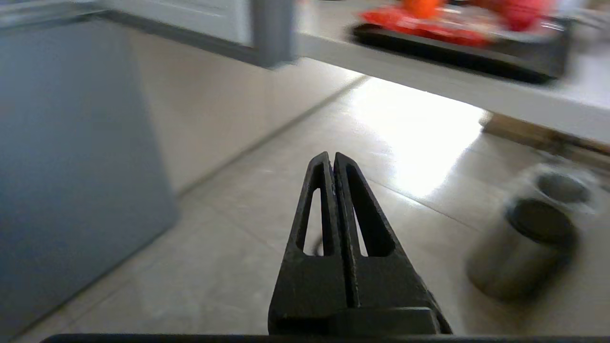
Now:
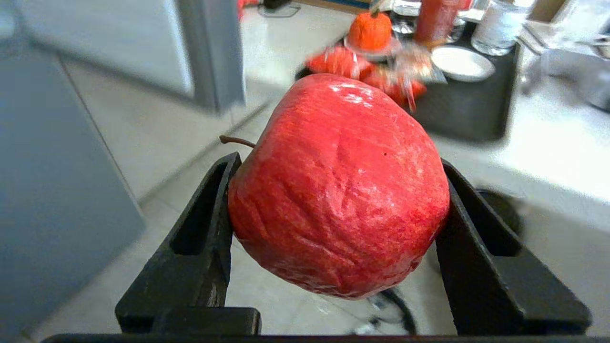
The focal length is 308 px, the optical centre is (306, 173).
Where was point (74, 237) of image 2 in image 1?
[114, 219]
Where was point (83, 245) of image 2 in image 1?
[121, 228]
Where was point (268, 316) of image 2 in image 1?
hidden
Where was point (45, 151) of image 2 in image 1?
[100, 128]
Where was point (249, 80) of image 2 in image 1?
[300, 38]
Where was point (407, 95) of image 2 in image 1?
[460, 41]
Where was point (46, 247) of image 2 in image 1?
[89, 224]
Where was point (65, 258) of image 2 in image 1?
[103, 238]
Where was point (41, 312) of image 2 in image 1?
[76, 290]
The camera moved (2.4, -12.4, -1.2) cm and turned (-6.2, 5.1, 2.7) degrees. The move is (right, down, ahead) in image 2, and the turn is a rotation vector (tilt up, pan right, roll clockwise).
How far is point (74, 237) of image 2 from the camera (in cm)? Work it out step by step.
Match in image 1: (114, 219)
Lens distortion: small
Corrected for the turn = (114, 219) rotated by (6.2, -5.1, -2.7) degrees = (78, 197)
Parallax in y = 197 - 237 = -40 px
Pixels from centre = 197 - 173 = 24 px
Depth = (focal length * move down - pixels from centre * move ahead) / parallax = (308 * (-12.4) - 24 * (-1.2)) / (-40) = (-3819.2 - (-28.8)) / (-40) = -3790.4 / (-40) = 94.8 cm
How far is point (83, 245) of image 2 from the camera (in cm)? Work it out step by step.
Match in image 1: (121, 228)
Lens distortion: small
Corrected for the turn = (121, 228) rotated by (6.2, -5.1, -2.7) degrees = (87, 206)
Parallax in y = 206 - 245 = -39 px
Pixels from centre = 206 - 173 = 33 px
Depth = (focal length * move down - pixels from centre * move ahead) / parallax = (308 * (-12.4) - 33 * (-1.2)) / (-39) = (-3819.2 - (-39.6)) / (-39) = -3779.6 / (-39) = 96.9 cm
